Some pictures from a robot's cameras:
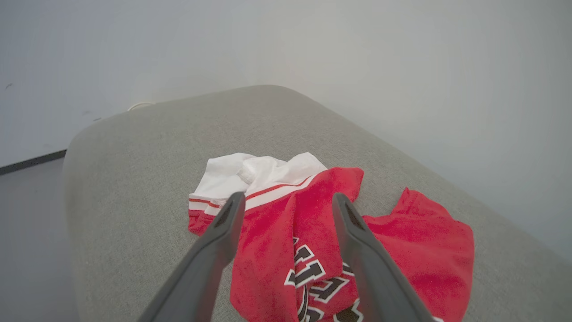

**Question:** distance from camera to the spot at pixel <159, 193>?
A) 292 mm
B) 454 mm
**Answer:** A

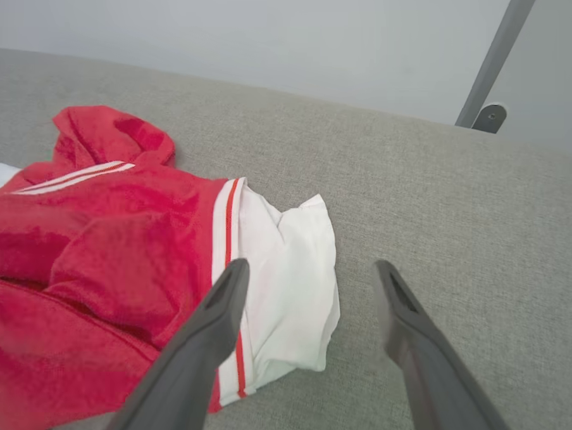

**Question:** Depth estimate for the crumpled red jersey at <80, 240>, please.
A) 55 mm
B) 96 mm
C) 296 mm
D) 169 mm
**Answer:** D

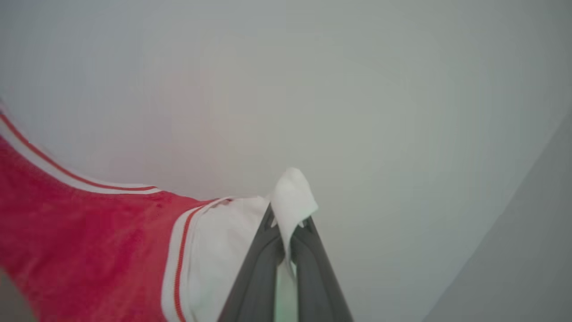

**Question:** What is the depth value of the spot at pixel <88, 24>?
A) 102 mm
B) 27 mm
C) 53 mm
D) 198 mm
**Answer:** D

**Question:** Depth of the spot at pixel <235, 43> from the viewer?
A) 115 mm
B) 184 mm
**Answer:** B

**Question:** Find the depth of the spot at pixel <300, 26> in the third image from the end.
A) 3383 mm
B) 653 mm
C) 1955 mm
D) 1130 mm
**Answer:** B

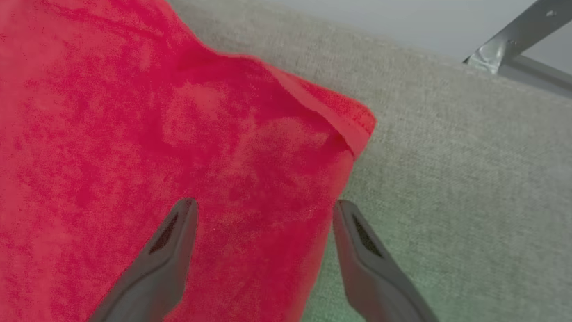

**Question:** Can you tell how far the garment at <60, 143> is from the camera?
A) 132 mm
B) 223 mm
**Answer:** A

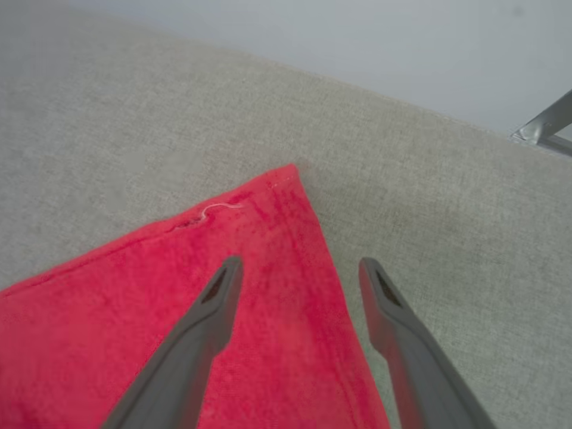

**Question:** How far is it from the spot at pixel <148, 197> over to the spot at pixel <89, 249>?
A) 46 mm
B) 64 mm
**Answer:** A

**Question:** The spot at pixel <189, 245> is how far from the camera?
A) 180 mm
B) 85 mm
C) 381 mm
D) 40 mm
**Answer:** A

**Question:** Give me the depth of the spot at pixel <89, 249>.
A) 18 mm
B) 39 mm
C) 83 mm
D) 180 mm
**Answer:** D

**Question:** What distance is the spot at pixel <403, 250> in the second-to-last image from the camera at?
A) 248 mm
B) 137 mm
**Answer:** B

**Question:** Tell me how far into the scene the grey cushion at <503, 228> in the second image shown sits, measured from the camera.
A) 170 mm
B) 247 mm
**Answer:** B

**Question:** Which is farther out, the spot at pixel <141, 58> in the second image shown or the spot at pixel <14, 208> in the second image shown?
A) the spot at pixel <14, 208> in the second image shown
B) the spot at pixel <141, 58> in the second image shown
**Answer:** B

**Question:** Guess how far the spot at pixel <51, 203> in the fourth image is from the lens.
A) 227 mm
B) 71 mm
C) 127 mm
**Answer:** C

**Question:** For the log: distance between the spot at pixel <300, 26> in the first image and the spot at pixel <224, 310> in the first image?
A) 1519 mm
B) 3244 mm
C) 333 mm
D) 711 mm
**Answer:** D

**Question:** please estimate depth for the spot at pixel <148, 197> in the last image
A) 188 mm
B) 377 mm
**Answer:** A

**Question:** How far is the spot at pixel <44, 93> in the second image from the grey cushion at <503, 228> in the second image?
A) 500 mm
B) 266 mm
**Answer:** A

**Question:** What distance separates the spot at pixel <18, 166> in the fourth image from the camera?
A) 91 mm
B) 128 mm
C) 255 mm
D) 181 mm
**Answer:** B

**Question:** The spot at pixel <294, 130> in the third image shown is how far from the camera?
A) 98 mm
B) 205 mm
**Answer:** B

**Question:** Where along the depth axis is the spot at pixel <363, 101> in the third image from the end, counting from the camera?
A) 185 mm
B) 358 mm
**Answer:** A

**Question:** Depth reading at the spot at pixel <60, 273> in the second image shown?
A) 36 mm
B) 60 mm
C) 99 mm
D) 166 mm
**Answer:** D

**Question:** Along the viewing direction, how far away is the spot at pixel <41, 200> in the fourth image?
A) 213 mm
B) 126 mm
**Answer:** B

